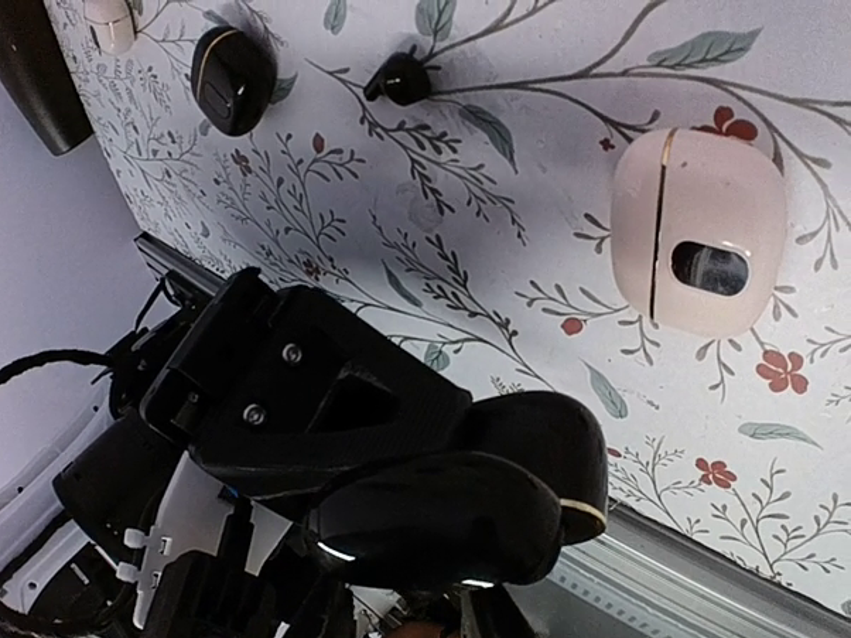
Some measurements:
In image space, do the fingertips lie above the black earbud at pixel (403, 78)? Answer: No
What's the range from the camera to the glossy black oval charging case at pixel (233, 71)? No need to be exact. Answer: Roughly 0.18 m
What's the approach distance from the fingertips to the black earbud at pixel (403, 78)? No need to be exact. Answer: Roughly 0.10 m
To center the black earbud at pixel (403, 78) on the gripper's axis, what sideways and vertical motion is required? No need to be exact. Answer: Left: 0.00 m, then up: 0.10 m
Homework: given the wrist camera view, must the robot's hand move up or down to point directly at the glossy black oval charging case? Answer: Up
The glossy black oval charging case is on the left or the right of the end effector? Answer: Left
